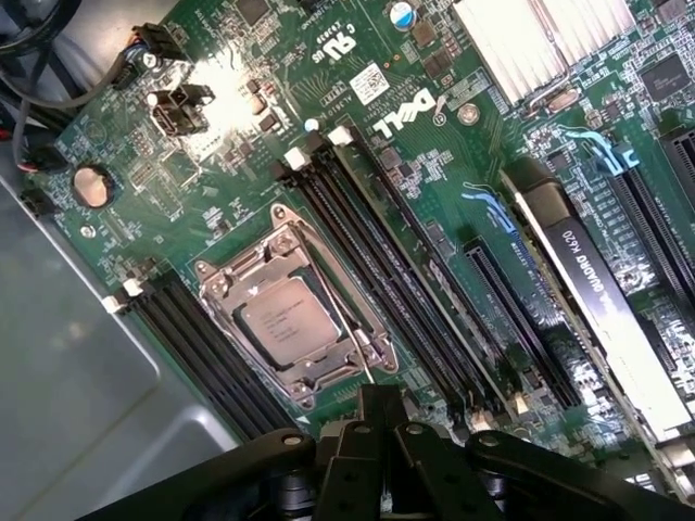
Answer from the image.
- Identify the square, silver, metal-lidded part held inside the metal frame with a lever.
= It is a computer processor seated in its socket.
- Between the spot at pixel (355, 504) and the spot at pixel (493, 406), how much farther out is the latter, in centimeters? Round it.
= 12
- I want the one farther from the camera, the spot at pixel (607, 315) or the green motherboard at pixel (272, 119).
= green motherboard
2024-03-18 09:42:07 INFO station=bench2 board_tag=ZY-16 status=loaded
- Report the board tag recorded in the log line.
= The board tag recorded in the log line is ZY-16.
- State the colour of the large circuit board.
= The circuit board is green.
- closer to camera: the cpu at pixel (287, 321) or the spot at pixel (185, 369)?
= cpu at pixel (287, 321)
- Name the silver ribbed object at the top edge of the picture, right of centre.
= A heatsink
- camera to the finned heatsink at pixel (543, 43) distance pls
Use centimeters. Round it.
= 15
